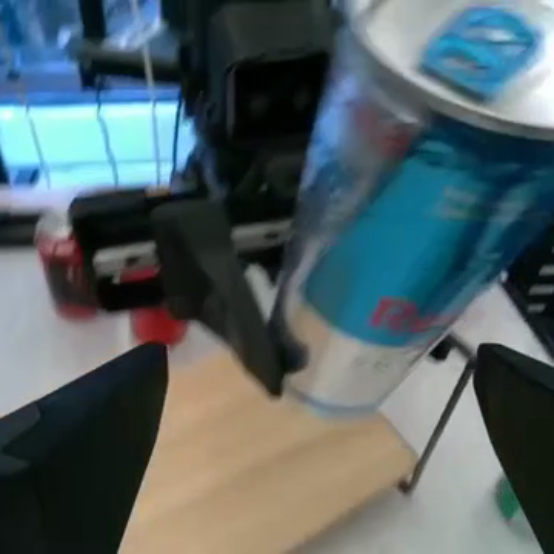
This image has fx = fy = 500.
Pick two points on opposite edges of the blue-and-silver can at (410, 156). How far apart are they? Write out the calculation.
Real size ≈ 5.1 cm
Edge pixels: (329, 79), (513, 256)
Apparent size = √((513 − 329)² + (256 − 79)²) = 255 px
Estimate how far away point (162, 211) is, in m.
0.190
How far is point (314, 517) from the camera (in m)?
0.371
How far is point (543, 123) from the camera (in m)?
0.074
